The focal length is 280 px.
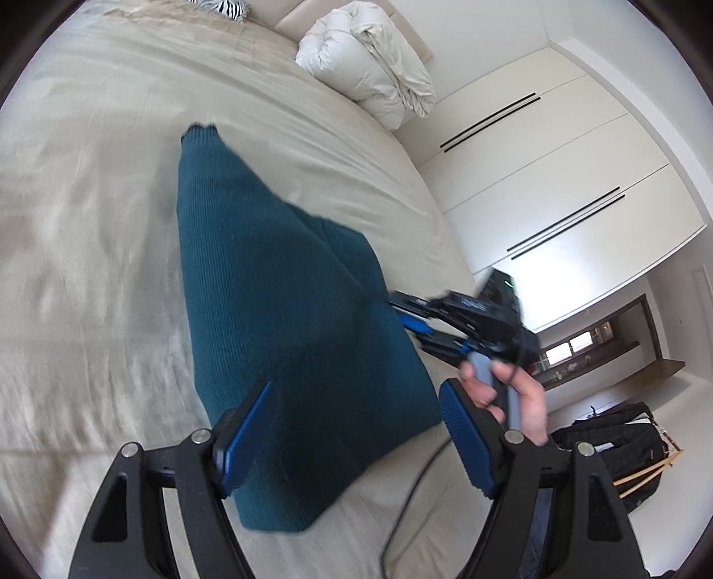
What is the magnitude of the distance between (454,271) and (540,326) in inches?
40.04

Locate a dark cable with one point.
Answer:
[414, 481]

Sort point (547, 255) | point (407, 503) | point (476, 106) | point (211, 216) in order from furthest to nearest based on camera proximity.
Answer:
point (476, 106) → point (547, 255) → point (407, 503) → point (211, 216)

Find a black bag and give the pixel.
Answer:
(611, 450)

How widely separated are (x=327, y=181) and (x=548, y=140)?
72.85 inches

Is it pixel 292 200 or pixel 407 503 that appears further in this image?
pixel 292 200

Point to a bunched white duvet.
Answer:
(369, 58)

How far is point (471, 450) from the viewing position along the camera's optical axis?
0.073 m

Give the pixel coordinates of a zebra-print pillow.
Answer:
[221, 7]

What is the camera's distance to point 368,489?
0.675 feet

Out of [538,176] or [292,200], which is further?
[538,176]

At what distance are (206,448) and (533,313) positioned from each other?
1.719m

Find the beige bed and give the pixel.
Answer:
(89,200)

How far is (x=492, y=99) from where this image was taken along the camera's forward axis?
1.573 m

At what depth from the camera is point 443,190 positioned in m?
1.818

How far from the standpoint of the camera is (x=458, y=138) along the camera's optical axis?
1.757m

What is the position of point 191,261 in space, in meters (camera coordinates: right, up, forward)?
(-0.112, 0.020, 0.160)

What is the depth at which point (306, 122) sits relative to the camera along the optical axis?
490 mm

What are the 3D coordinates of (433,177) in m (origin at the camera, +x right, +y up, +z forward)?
(0.571, 0.846, 1.873)

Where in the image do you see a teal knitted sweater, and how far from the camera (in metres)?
[276, 290], 0.185 metres

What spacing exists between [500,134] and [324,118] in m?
1.641

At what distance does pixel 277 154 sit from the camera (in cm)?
34.9

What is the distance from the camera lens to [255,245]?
0.598ft
